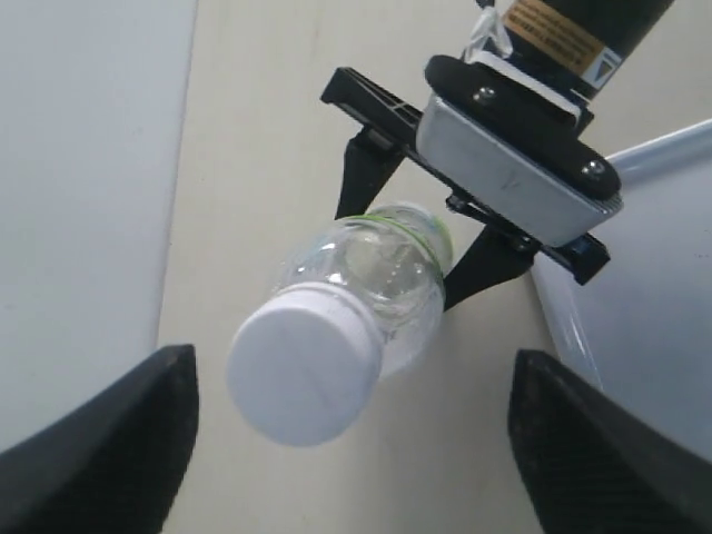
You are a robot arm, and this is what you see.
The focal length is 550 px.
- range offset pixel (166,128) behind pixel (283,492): 5.0 inches.
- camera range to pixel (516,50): 9.0 inches.
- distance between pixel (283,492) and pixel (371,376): 11.1 inches.
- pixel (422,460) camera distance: 13.3 inches.
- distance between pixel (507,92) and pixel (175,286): 13.9 inches.
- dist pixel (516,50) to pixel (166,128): 14.4 inches.
